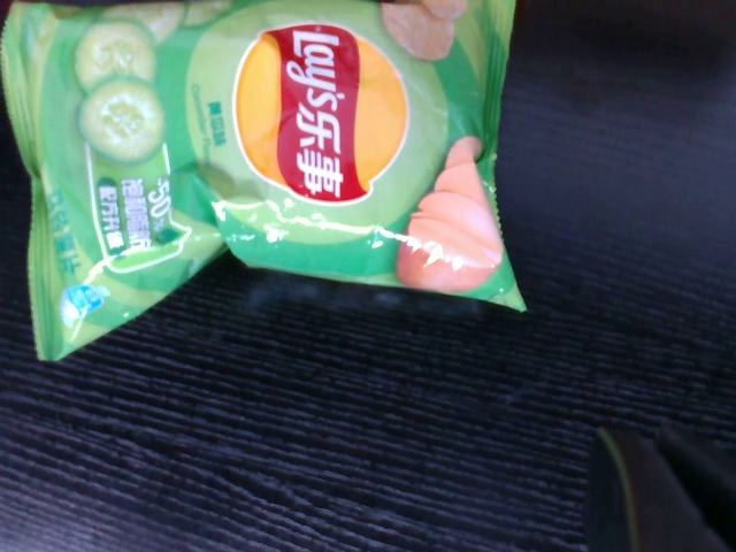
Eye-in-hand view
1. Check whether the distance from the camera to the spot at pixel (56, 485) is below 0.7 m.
yep
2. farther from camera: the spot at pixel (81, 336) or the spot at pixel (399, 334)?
spot at pixel (399, 334)
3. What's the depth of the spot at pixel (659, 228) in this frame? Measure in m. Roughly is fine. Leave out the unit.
0.30
